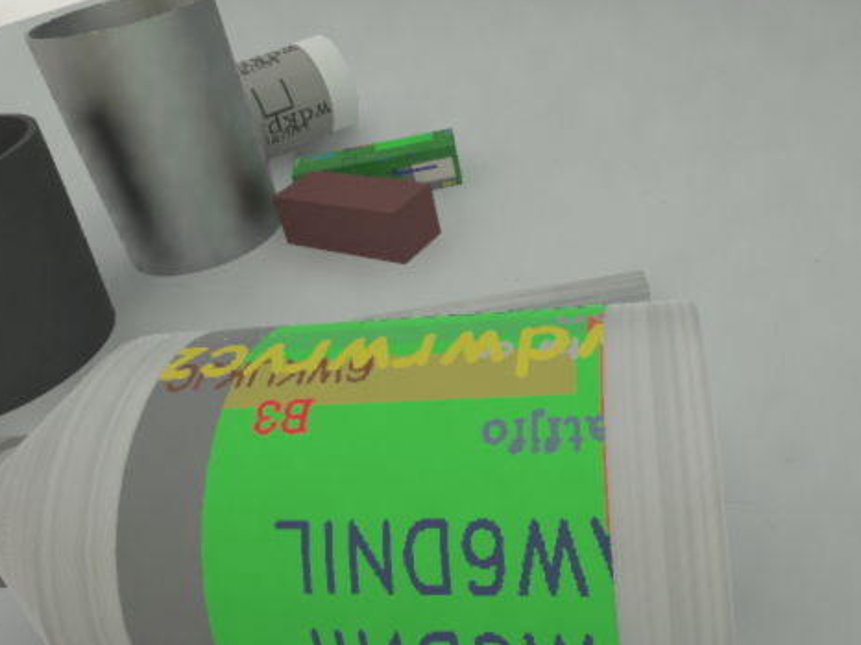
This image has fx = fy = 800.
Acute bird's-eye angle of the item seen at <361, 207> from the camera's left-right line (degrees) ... 34
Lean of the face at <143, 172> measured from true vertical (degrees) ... 1
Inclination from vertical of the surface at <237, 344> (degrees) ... 77
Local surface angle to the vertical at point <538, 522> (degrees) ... 42
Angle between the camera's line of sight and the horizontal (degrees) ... 33
